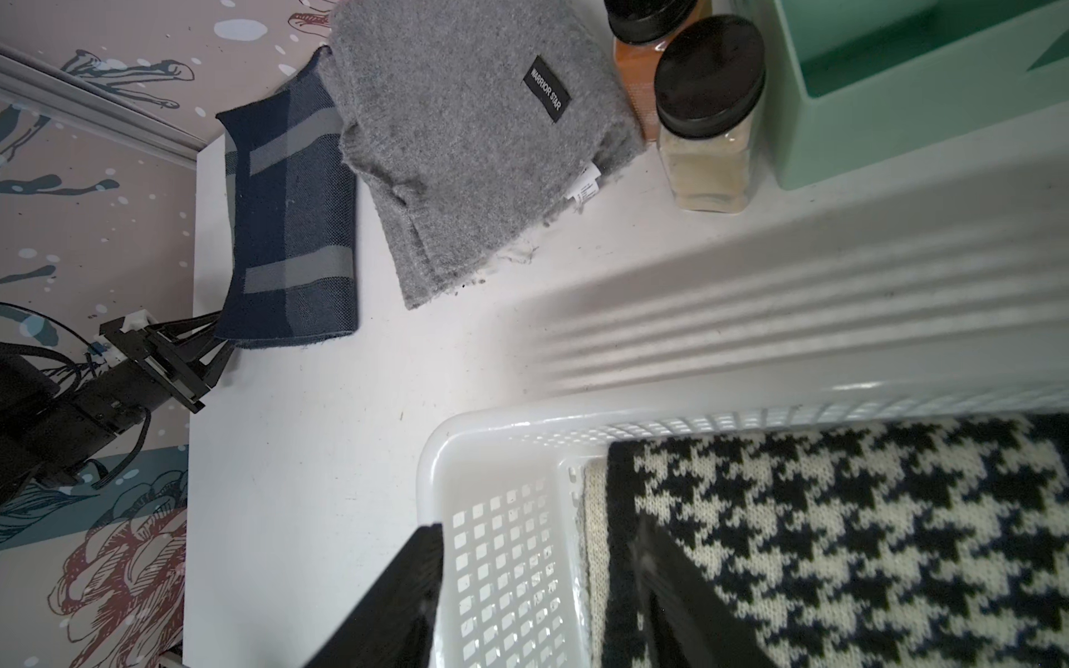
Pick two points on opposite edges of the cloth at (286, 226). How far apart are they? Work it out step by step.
Physical size ≈ 29.3 cm
Edges: (285, 86), (287, 345)
Size in pixels = √((287 − 285)² + (345 − 86)²) = 259 px
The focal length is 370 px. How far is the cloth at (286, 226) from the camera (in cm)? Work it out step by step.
Depth = focal length × physical size / size in pixels = 370 × 29.3 / 259 = 41.9 cm
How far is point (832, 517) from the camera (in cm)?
16.2
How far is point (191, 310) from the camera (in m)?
0.61
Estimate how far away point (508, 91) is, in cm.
27.6
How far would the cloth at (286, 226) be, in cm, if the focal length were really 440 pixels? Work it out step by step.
Depth = focal length × physical size / size in pixels = 440 × 29.3 / 259 = 49.8 cm
